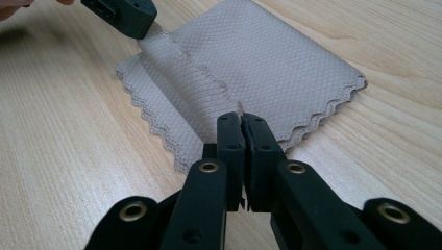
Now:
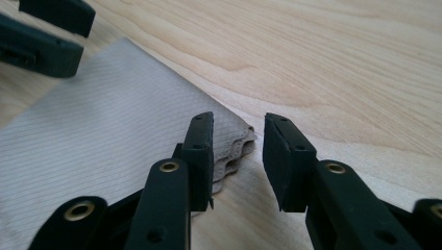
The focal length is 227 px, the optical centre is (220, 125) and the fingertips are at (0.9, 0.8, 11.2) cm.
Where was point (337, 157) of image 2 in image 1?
[433, 120]
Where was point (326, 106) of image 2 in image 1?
[424, 79]
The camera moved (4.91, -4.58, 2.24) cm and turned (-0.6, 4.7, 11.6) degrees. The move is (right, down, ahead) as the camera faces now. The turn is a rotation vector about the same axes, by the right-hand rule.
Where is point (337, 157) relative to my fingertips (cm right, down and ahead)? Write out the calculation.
In image 1: (433, 120)
Lens distortion: small
Without the rotation = (433, 120) rotated by (0.6, -4.7, -11.6) degrees = (396, 80)
Parallax in y = 80 − 157 = -77 px
Pixels from centre = 80 − 125 = -45 px
Depth = (focal length × move down − pixels from centre × move ahead) ÷ parallax = (227 × (-4.58) − (-45) × 2.24) ÷ (-77) = (-1039.66 − (-100.8)) ÷ (-77) = -938.86 ÷ (-77) = 12.2 cm
Right of the camera = (x − centre x) × depth ÷ focal length = (337 − 220) × 12.2 ÷ 227 = 6.3 cm
Down from the camera = (y − centre y) × depth ÷ focal length = (157 − 125) × 12.2 ÷ 227 = 1.7 cm
Offset = (right, down, depth) − fingertips = (6.3, 1.7, 12.2) − (0.9, 0.8, 11.2) = (5.4, 0.9, 1.0) cm
Between the fingers? no
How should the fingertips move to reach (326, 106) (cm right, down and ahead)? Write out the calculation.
In image 1: (424, 79)
Lens distortion: small
Without the rotation = (424, 79) rotated by (0.6, -4.7, -11.6) degrees = (381, 44)
Parallax in y = 44 − 106 = -62 px
Pixels from centre = 44 − 125 = -81 px
Depth = (focal length × move down − pixels from centre × move ahead) ÷ parallax = (227 × (-4.58) − (-81) × 2.24) ÷ (-62) = (-1039.66 − (-181.44)) ÷ (-62) = -858.22 ÷ (-62) = 13.8 cm
Right of the camera = (x − centre x) × depth ÷ focal length = (326 − 220) × 13.8 ÷ 227 = 6.4 cm
Down from the camera = (y − centre y) × depth ÷ focal length = (106 − 125) × 13.8 ÷ 227 = -1.2 cm
Offset = (right, down, depth) − fingertips = (6.4, -1.2, 13.8) − (0.9, 0.8, 11.2) = (5.5, -2.0, 2.6) cm
Between the fingers? no
